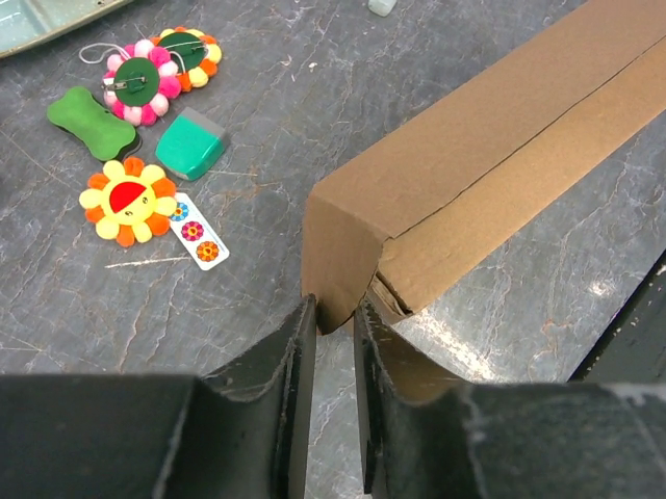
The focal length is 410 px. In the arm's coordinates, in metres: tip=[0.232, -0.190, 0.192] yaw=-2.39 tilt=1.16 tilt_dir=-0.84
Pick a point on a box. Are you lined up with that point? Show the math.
Box: at (410, 215)
Spot straight below the gripper: (334, 301)
Gap right in the image ≈ 0.023 m
Gap up in the image ≈ 0.023 m
Image right, in the arm's axes = (cos(yaw), sin(yaw)) = (cos(-2.39), sin(-2.39)) = (-0.731, -0.683)
Image up, in the arm's axes = (-sin(yaw), cos(yaw)) = (0.683, -0.731)
Move = gap right × image right + gap up × image up = 0.023 × (-0.731, -0.683) + 0.023 × (0.683, -0.731) = (-0.001, -0.033) m
New position = tip + move = (0.232, -0.190) + (-0.001, -0.033) = (0.231, -0.223) m
Distance to move = √((-0.001)² + (-0.033)²) = 0.033 m
Lined up (within 0.02 m)? 0.033 ≥ 0.02, so no
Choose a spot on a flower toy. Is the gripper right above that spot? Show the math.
Flower toy: at (128, 202)
Spot straight below the gripper: (334, 301)
Gap right in the image ≈ -0.157 m
Gap up in the image ≈ 0.100 m
Image right, in the arm's axes = (cos(yaw), sin(yaw)) = (cos(-2.39), sin(-2.39)) = (-0.731, -0.683)
Image up, in the arm's axes = (-sin(yaw), cos(yaw)) = (0.683, -0.731)
Move = gap right × image right + gap up × image up = -0.157 × (-0.731, -0.683) + 0.100 × (0.683, -0.731) = (0.183, 0.034) m
New position = tip + move = (0.232, -0.190) + (0.183, 0.034) = (0.415, -0.156) m
Distance to move = √(0.183² + 0.034²) = 0.186 m
Lined up (within 0.02 m)? 0.186 ≥ 0.02, so no
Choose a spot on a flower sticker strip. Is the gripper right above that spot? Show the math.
Flower sticker strip: at (202, 243)
Spot straight below the gripper: (334, 301)
Gap right in the image ≈ -0.102 m
Gap up in the image ≈ 0.074 m
Image right, in the arm's axes = (cos(yaw), sin(yaw)) = (cos(-2.39), sin(-2.39)) = (-0.731, -0.683)
Image up, in the arm's axes = (-sin(yaw), cos(yaw)) = (0.683, -0.731)
Move = gap right × image right + gap up × image up = -0.102 × (-0.731, -0.683) + 0.074 × (0.683, -0.731) = (0.125, 0.016) m
New position = tip + move = (0.232, -0.190) + (0.125, 0.016) = (0.357, -0.174) m
Distance to move = √(0.125² + 0.016²) = 0.126 m
Lined up (within 0.02 m)? 0.126 ≥ 0.02, so no
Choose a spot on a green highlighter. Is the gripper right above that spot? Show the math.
Green highlighter: at (190, 146)
Spot straight below the gripper: (334, 301)
Gap right in the image ≈ -0.113 m
Gap up in the image ≈ 0.150 m
Image right, in the arm's axes = (cos(yaw), sin(yaw)) = (cos(-2.39), sin(-2.39)) = (-0.731, -0.683)
Image up, in the arm's axes = (-sin(yaw), cos(yaw)) = (0.683, -0.731)
Move = gap right × image right + gap up × image up = -0.113 × (-0.731, -0.683) + 0.150 × (0.683, -0.731) = (0.185, -0.032) m
New position = tip + move = (0.232, -0.190) + (0.185, -0.032) = (0.417, -0.222) m
Distance to move = √(0.185² + (-0.032)²) = 0.188 m
Lined up (within 0.02 m)? 0.188 ≥ 0.02, so no
